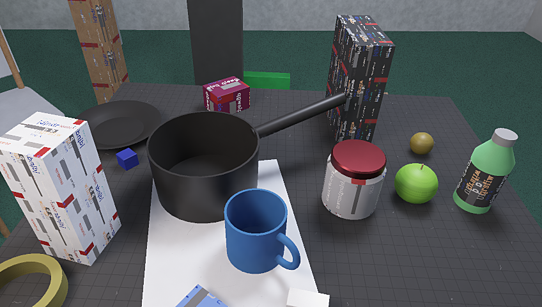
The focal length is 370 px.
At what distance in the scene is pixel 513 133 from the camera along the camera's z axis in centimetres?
53.1

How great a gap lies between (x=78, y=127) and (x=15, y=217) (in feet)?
5.579

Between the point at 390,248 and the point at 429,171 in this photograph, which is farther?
the point at 429,171

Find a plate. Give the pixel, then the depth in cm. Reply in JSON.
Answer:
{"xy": [121, 123], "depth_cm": 75.3}

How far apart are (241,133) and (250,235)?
230 millimetres

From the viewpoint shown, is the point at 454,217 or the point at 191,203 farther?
the point at 454,217

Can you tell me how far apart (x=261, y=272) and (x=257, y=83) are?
6.713ft

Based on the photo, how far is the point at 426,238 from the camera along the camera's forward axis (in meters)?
0.550

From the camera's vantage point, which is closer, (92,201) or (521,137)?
(92,201)

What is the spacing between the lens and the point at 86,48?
2.006m

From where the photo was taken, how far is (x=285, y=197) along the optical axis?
1.983ft

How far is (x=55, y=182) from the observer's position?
40.3cm

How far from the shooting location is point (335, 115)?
73.3 cm

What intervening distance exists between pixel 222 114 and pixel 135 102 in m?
0.263

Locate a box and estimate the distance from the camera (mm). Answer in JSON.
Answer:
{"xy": [227, 95], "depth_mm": 764}

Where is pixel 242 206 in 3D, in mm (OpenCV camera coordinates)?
(-40, 75, 516)

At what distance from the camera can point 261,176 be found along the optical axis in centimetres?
64.3

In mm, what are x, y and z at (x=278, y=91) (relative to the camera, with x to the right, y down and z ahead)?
(18, -150, 889)

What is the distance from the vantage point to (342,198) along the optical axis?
0.547 metres

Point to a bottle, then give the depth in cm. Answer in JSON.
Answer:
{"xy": [486, 173], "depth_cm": 54.7}
